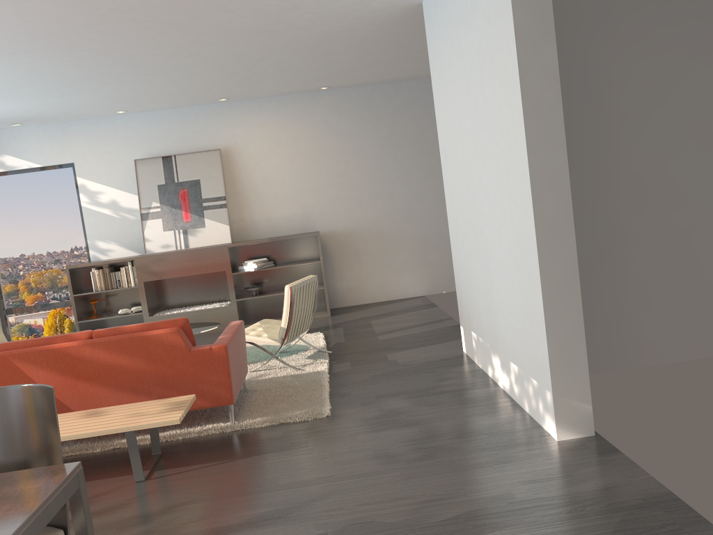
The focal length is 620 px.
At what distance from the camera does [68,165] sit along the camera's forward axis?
8.76 meters

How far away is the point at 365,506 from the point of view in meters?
3.03

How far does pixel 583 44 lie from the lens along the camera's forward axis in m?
4.35

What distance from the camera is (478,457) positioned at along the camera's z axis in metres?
3.41

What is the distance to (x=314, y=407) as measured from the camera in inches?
180

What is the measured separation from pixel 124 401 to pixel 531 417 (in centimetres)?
273

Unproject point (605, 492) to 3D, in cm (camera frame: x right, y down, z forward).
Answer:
(115, 107, 285)

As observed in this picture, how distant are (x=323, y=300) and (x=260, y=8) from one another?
4.72 meters

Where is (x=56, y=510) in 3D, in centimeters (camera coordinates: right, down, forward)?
(-93, 77, 191)

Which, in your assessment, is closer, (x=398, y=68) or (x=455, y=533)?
(x=455, y=533)

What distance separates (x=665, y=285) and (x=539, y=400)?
62.3 inches

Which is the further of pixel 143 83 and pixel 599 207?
pixel 143 83

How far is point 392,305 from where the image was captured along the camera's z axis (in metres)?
8.71

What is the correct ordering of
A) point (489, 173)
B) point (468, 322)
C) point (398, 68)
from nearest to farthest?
point (489, 173) → point (468, 322) → point (398, 68)

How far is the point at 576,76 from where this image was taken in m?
4.37

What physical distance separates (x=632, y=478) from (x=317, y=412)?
2189mm

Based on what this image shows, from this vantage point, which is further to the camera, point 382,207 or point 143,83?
point 382,207

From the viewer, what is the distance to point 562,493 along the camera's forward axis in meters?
2.90

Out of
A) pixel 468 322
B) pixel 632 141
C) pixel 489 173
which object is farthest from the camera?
pixel 468 322

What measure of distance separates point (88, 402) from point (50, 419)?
2.20 meters

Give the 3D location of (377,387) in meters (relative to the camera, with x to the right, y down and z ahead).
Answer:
(0.17, 1.00, 4.94)

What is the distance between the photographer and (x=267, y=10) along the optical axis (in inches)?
201

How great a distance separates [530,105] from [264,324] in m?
3.72
